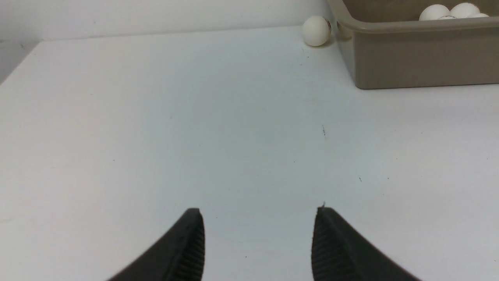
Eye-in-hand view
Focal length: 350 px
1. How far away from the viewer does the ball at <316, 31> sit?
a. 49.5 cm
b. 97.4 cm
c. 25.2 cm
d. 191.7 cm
a. 49.5 cm
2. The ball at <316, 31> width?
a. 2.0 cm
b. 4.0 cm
b. 4.0 cm
